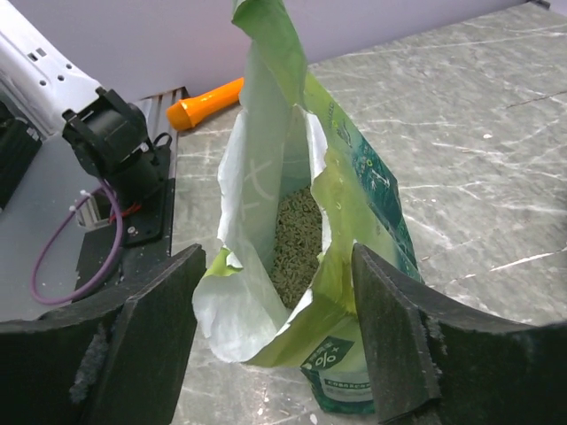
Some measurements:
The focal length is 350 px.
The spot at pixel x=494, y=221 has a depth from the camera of 36.8 cm.
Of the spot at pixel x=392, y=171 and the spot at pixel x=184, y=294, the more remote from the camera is the spot at pixel x=392, y=171.
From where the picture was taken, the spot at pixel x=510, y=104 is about 48.3 cm away.
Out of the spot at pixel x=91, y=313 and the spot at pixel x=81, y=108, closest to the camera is the spot at pixel x=91, y=313.
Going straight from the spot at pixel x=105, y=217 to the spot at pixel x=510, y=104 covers 59.2 cm.
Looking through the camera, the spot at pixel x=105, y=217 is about 49.2 cm away.
